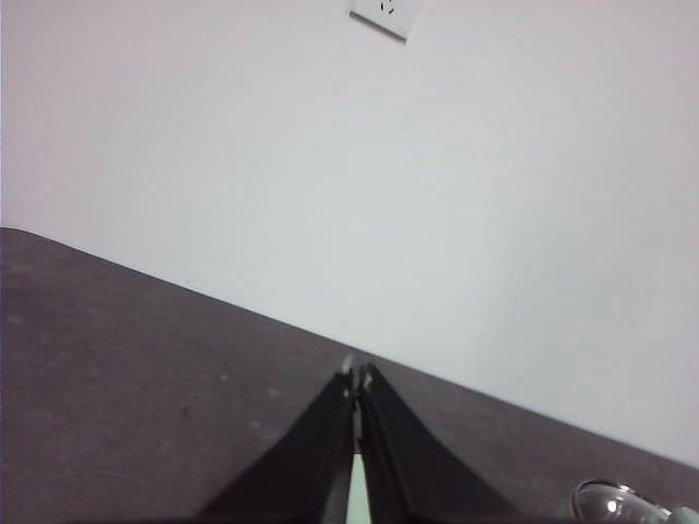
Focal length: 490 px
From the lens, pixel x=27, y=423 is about 43.6 centimetres away.
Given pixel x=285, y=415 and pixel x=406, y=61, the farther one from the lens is pixel x=406, y=61.
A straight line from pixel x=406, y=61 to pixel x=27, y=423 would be 61.4 centimetres long.
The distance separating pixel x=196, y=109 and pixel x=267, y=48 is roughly 13.0 centimetres.
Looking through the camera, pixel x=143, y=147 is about 70.7 centimetres away.
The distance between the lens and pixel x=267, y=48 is 67.8 centimetres.
